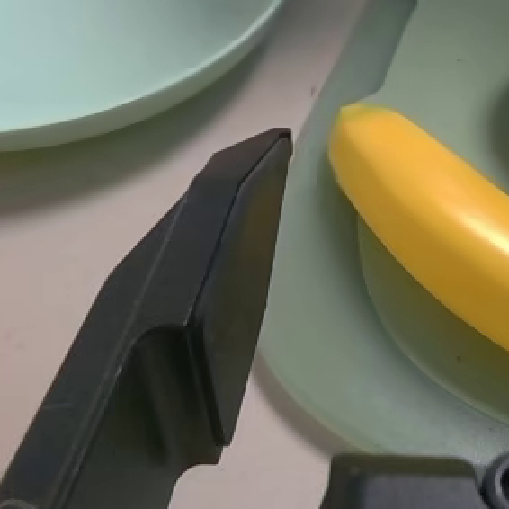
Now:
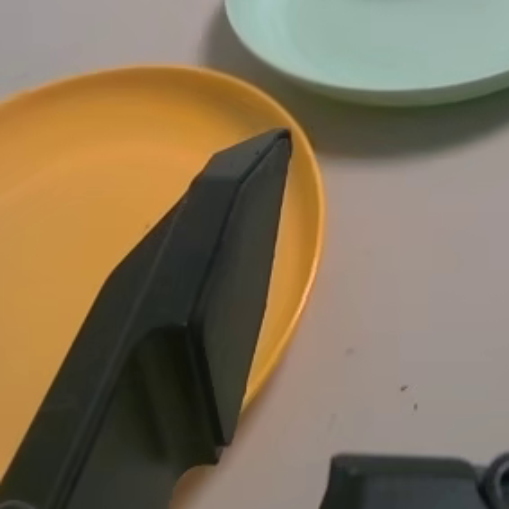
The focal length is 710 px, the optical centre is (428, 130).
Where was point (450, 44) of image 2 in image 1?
[98, 69]
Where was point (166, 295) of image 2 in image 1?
on the gripper
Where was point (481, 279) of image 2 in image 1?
hidden
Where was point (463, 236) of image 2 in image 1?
hidden
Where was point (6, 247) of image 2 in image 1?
out of view
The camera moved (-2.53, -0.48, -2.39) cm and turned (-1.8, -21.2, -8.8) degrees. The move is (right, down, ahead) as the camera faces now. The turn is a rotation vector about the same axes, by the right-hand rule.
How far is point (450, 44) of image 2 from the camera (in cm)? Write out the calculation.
In image 1: (98, 69)
Lens distortion: small
With the camera's turn undone = (98, 69) rotated by (1.8, 21.2, 8.8) degrees = (393, 26)
Disparity in x = 393 - 450 = -57 px
Pixels from centre = 393 - 428 = -35 px
Depth = (focal length · move right - pixels from centre · move ahead) / disparity = (710 · (-2.53) - (-35) · (-2.39)) / (-57) = (-1796.3 - 83.65) / (-57) = -1879.95 / (-57) = 33.0 cm
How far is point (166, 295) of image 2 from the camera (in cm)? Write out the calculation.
In image 1: it moves with the camera, so can't triangulate
Depth ≈ 8.2 cm
